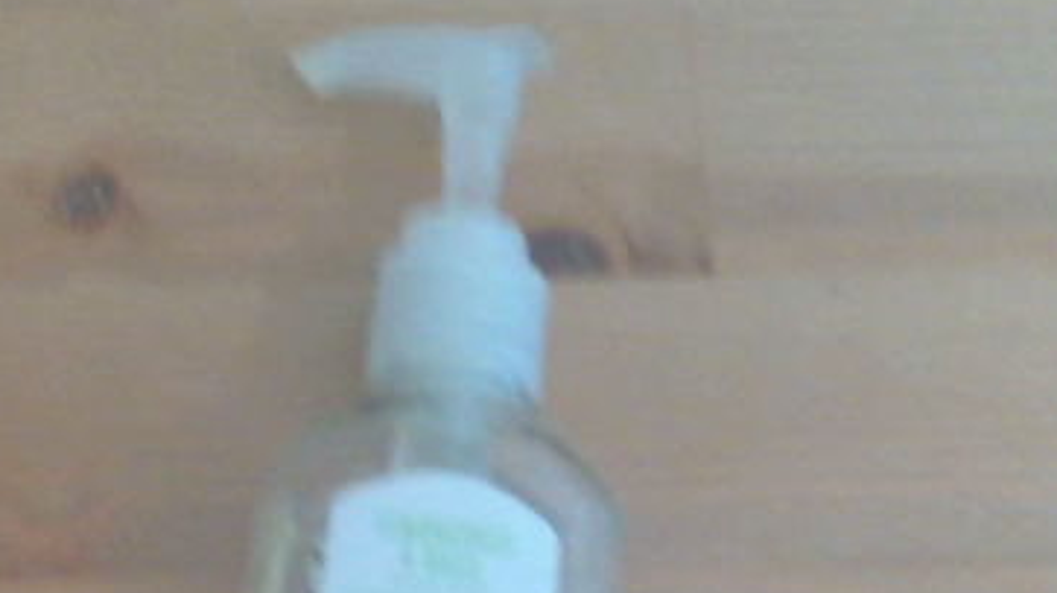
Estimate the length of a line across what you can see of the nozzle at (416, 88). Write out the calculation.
Physical span ≈ 4.0 cm
Endpoints: (300, 46), (514, 125)
Span in the image = √((514 - 300)² + (125 - 46)²) = 228 px
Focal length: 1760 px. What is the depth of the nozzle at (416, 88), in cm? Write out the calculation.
Depth = focal length × physical span / span in the image = 1760 × 4.0 / 228 = 30.9 cm
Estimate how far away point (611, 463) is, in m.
0.294
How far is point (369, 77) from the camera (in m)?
0.311
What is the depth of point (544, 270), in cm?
30.4
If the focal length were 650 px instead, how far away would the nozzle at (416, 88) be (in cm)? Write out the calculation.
Depth = focal length × physical span / span in the image = 650 × 4.0 / 228 = 11.4 cm
